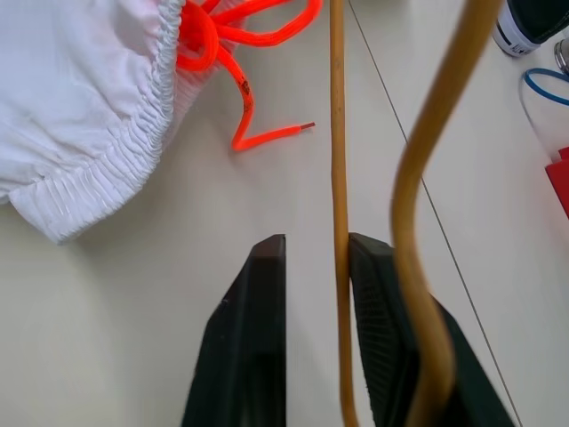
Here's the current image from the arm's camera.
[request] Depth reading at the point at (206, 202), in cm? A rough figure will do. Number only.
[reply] 17
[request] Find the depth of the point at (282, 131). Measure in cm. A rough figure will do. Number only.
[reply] 20
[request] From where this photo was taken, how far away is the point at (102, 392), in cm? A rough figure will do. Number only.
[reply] 14
